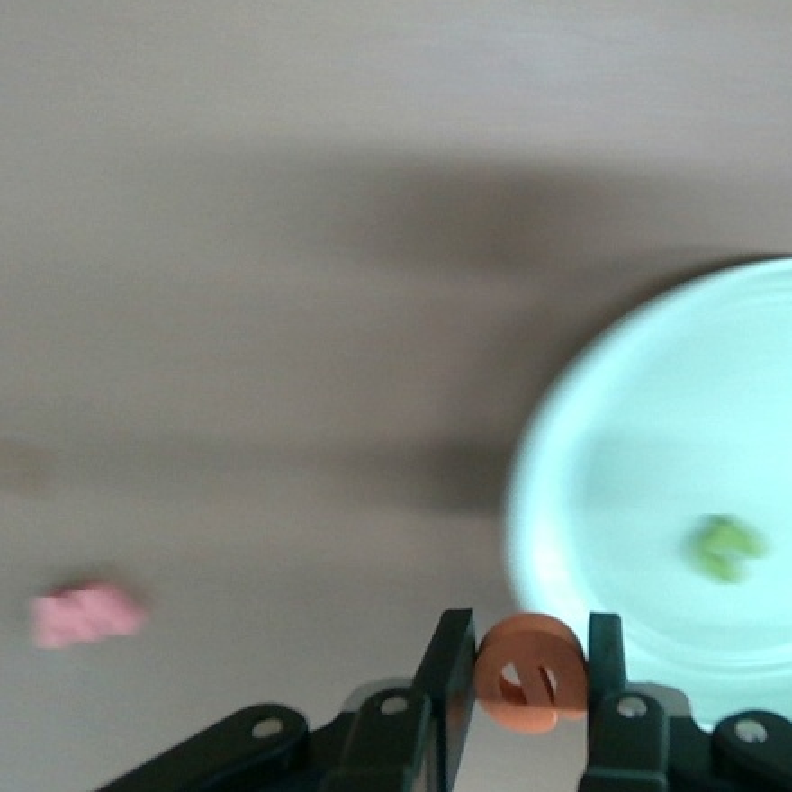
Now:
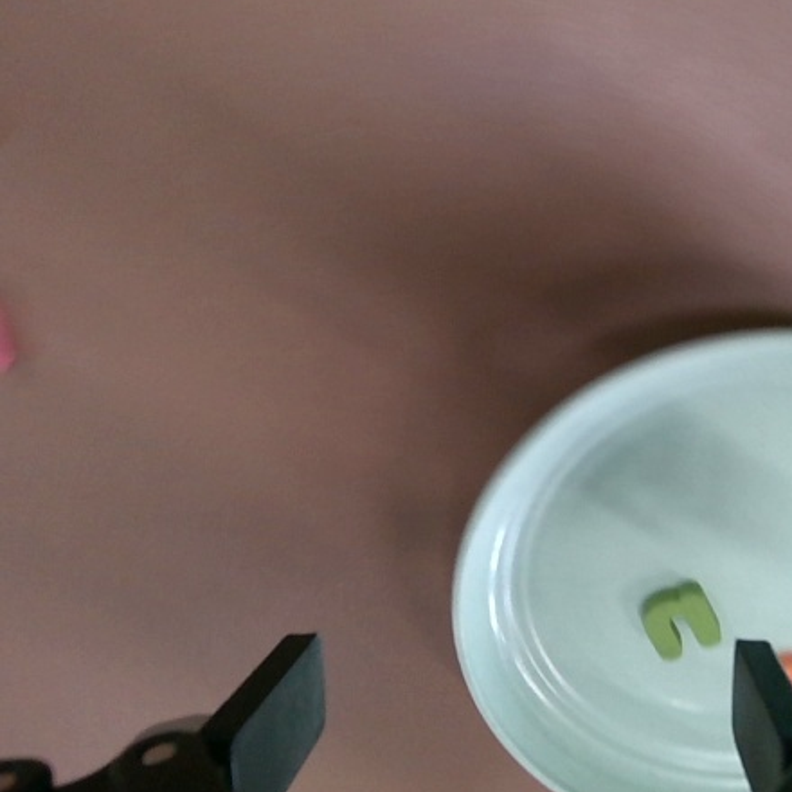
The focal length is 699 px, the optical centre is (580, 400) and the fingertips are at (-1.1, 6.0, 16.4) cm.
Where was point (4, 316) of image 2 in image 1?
[122, 588]
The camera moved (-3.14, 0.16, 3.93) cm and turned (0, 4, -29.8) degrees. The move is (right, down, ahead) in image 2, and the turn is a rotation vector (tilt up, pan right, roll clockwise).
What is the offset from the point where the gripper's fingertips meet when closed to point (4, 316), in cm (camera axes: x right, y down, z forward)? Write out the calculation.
Same point in image 1: (122, 588)
Lens distortion: too large to triangulate
Depth by eye ≈ 22.5 cm
Right of the camera ≈ -18.8 cm
Down from the camera ≈ -2.7 cm
Offset = (right, down, depth) - fingertips = (-18.8, -2.7, 22.5) - (-1.1, 6.0, 16.4) = (-17.7, -8.7, 6.1) cm
If I closed now, would that point be between the fingertips? no
